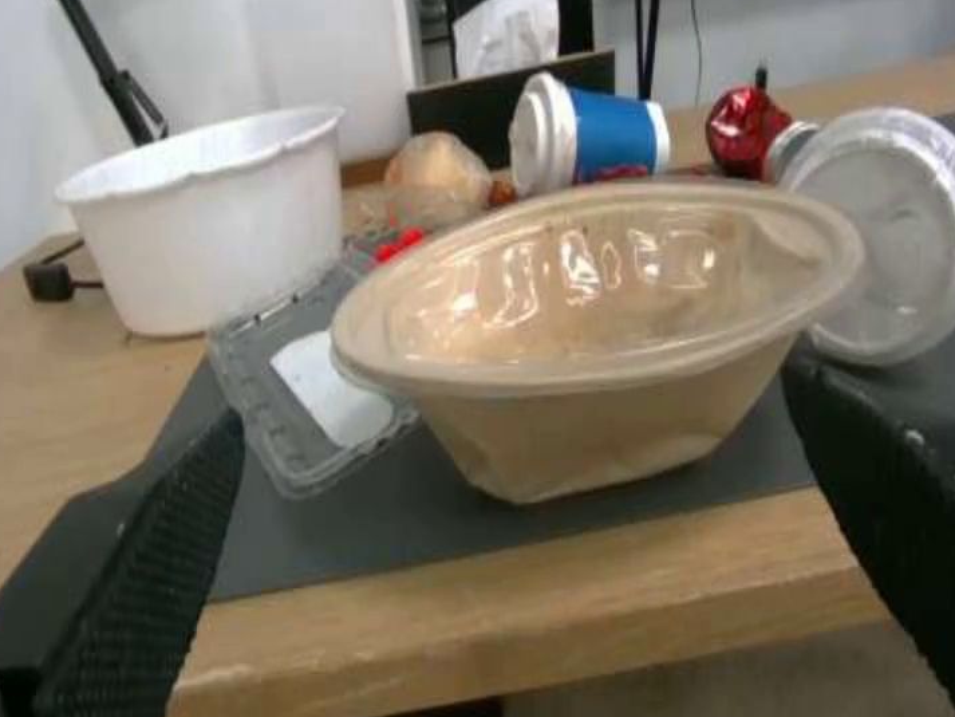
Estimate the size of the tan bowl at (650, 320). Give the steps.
Physical span: about 16.3 cm
Edge pixels: (394, 389), (859, 265)
Apparent span = sqrt((859 - 394)^2 + (389 - 265)^2) = 481 px
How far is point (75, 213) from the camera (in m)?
0.449
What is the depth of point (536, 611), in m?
0.221
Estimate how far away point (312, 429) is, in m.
0.330
